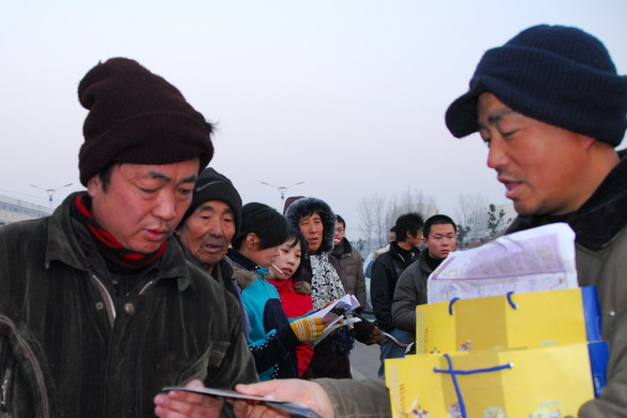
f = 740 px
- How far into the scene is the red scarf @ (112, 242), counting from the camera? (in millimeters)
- Approximately 1278 mm.
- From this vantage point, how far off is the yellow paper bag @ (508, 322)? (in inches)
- Approximately 40.6 in.
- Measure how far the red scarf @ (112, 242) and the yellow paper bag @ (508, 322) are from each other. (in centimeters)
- Approximately 65.6 cm.
